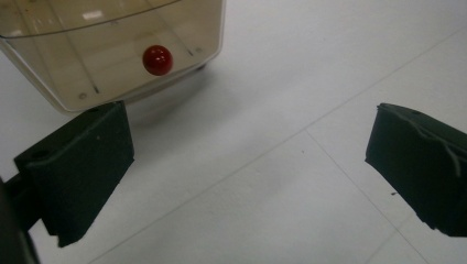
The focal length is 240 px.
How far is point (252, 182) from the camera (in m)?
0.17
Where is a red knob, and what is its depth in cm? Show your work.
Location: (158, 61)
Endpoints: (142, 60), (172, 60)
Span in the image = 172 - 142 = 30 px
Actual span ≈ 1.7 cm
Distance from the camera = focal length * actual span / span in the image = 240 * 1.7 / 30 = 13.6 cm
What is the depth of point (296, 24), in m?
0.26
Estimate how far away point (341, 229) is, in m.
0.16
